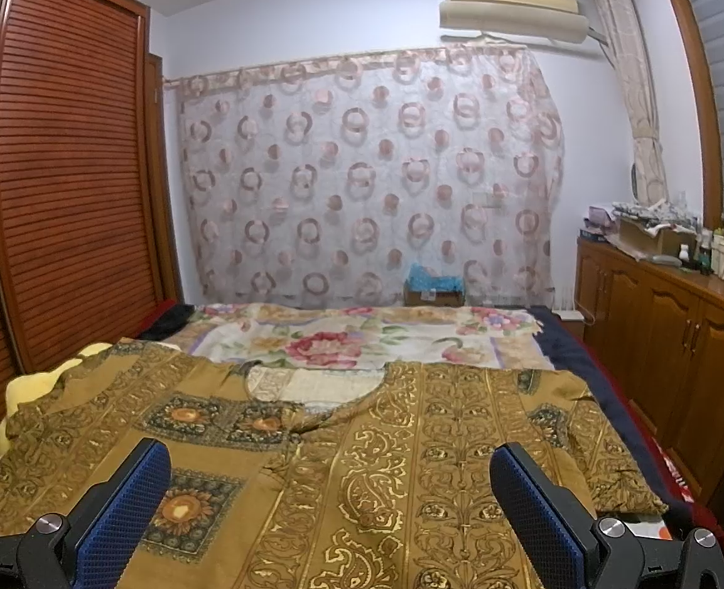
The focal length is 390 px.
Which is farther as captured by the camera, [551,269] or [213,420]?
[551,269]

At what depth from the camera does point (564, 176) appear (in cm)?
195.6

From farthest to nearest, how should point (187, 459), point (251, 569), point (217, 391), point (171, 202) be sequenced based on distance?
point (171, 202) → point (217, 391) → point (187, 459) → point (251, 569)

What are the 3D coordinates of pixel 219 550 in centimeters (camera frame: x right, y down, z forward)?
(-9.4, 17.1, 20.6)

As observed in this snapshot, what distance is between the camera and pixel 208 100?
6.649 ft

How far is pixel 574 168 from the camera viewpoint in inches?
76.25

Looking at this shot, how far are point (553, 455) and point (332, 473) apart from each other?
182 millimetres

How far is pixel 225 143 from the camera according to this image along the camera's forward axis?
209.2cm

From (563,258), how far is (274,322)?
5.538 feet

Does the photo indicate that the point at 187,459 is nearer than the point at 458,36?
Yes

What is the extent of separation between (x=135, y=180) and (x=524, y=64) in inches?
81.20

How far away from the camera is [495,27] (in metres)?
1.705

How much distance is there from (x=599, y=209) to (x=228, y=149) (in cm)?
212.3

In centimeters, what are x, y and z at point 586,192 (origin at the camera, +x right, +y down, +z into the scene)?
(133.2, -62.4, 195.9)

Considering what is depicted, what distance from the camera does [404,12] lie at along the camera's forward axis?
180.5cm

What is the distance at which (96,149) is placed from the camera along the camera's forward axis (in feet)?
3.192

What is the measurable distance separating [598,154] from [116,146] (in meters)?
2.403

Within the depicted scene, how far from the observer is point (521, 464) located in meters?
0.089

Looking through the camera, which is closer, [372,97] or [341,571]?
[341,571]

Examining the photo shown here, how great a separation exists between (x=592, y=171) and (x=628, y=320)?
3.115 feet

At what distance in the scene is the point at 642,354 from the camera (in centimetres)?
136.6

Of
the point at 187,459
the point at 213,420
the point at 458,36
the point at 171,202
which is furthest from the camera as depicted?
the point at 171,202

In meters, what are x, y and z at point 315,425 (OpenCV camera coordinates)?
(-0.044, 0.127, 0.359)
